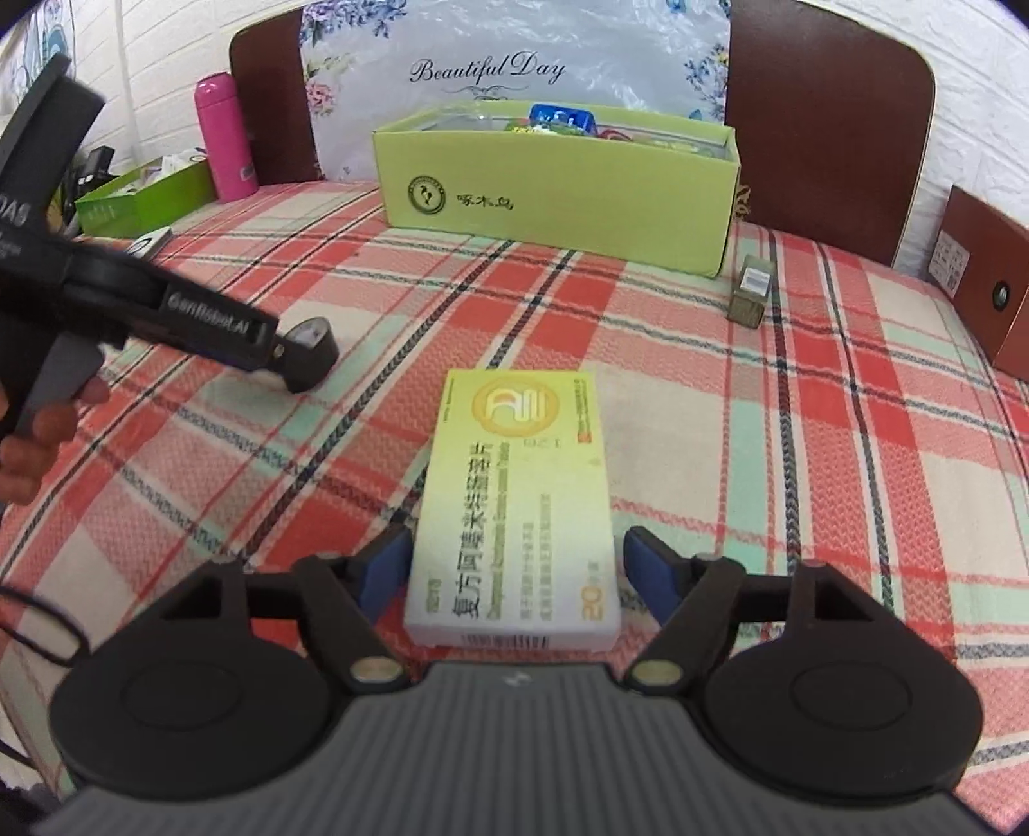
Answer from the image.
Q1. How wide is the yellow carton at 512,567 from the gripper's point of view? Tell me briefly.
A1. Around 55 mm, I'd say.

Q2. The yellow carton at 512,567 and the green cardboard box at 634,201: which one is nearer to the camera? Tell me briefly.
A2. The yellow carton, it seems.

